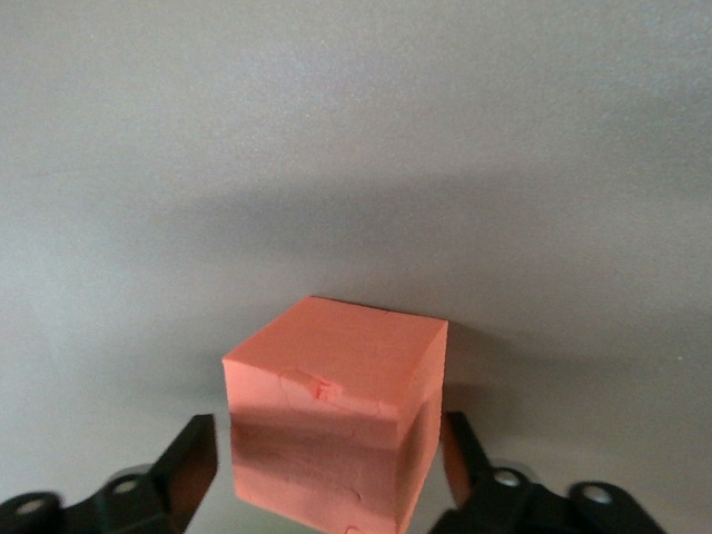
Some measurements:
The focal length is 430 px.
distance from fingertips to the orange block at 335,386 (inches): 2.0
